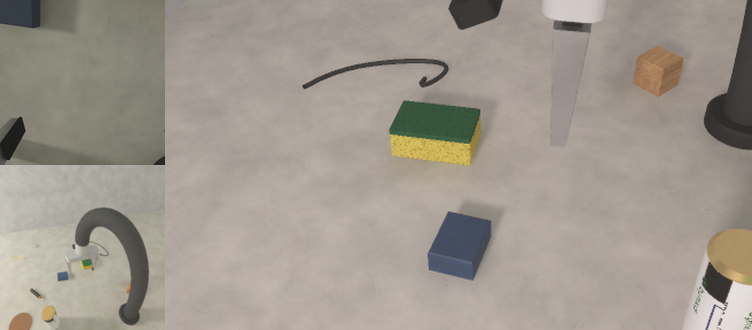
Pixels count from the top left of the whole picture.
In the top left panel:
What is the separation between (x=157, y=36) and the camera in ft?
0.63

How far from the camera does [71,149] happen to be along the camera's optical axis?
11.26 inches

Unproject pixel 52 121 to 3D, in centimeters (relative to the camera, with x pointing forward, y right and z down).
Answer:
(26.2, -4.9, 6.5)

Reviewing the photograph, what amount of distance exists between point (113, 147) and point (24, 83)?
0.622 ft

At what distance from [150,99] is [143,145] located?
0.319 feet

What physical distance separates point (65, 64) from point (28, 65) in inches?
2.07

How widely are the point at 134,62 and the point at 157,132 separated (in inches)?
5.42

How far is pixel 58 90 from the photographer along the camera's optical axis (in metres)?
0.23

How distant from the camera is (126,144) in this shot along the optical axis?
273 mm

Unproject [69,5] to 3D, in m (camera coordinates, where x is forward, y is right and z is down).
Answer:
(0.185, -0.016, -0.092)

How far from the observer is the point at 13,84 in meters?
0.24

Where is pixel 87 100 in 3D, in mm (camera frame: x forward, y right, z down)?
(239, 8, 28)

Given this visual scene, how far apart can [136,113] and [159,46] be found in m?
0.11

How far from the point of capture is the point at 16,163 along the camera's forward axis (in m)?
0.31

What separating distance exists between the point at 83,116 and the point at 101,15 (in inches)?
6.04

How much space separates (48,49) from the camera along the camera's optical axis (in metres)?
0.21

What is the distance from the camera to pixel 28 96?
24.4cm

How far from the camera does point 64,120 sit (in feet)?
0.85
